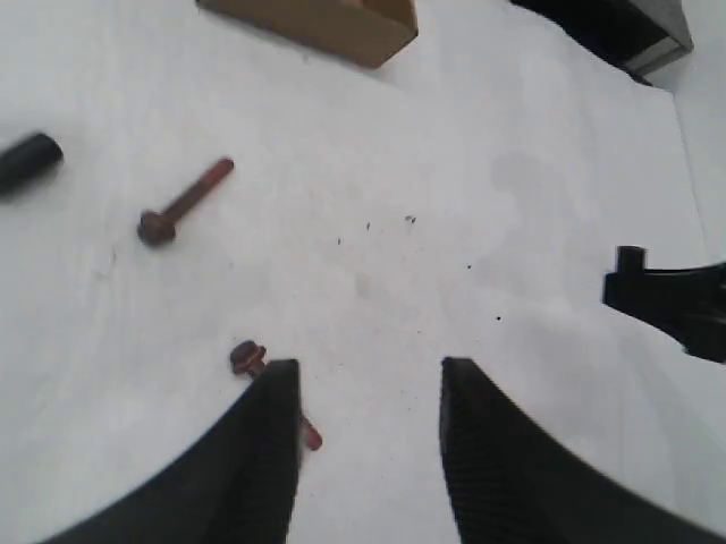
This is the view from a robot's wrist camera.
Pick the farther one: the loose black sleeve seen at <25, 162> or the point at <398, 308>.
The point at <398, 308> is the more distant one.

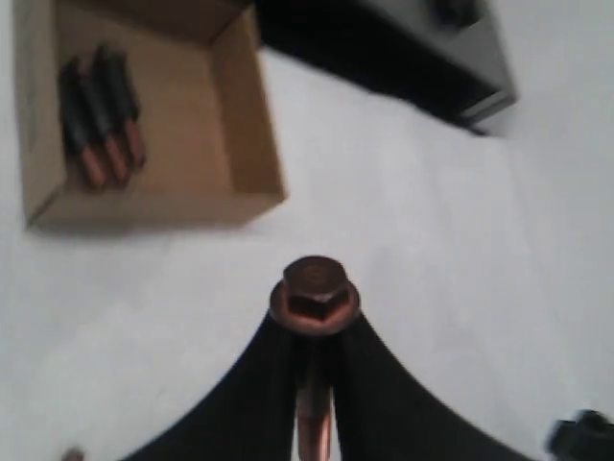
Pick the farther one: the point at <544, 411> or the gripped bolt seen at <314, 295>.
The point at <544, 411> is the more distant one.

